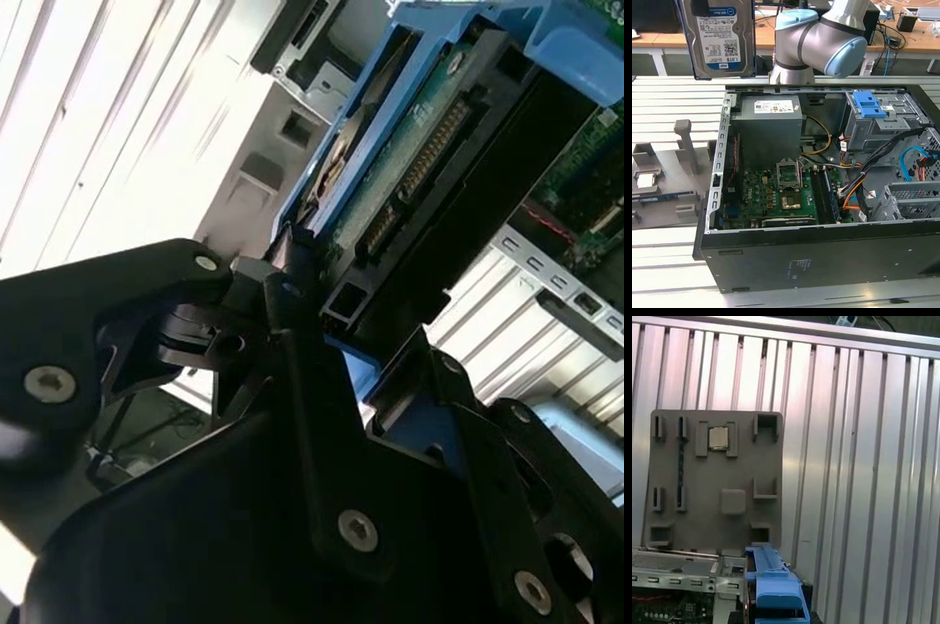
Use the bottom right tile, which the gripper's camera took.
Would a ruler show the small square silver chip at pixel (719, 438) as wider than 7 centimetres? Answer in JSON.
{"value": false}
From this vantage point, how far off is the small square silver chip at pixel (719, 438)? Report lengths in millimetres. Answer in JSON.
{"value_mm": 478}
